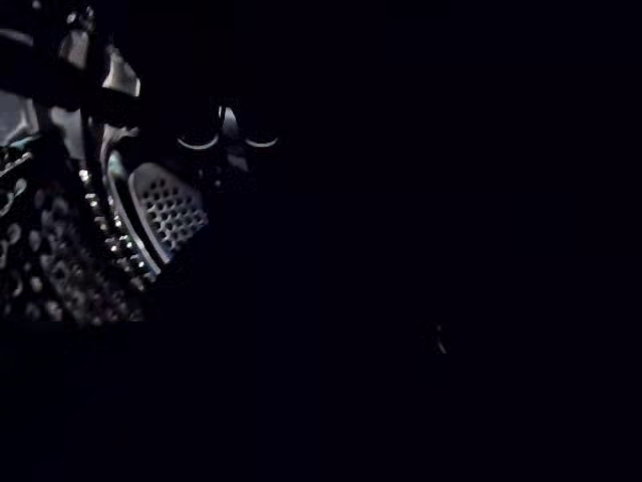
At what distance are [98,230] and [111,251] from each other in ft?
0.09

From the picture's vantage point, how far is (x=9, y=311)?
0.29 m

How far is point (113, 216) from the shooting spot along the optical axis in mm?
353

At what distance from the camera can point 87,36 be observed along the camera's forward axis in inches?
3.97

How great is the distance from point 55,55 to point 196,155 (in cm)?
5.8

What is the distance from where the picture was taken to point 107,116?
0.489 feet

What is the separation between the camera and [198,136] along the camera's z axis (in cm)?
17.3

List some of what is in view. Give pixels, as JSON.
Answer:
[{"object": "pale paddle", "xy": [172, 211]}]

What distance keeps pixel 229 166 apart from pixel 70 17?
2.76 inches

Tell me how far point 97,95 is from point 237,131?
0.07 m

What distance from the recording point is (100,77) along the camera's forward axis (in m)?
0.12

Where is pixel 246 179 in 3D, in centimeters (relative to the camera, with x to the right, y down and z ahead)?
(-3.7, -3.2, 13.5)

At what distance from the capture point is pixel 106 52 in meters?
0.11

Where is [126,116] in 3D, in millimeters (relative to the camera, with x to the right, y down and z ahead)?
(-99, -66, 148)

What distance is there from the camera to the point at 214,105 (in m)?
0.10
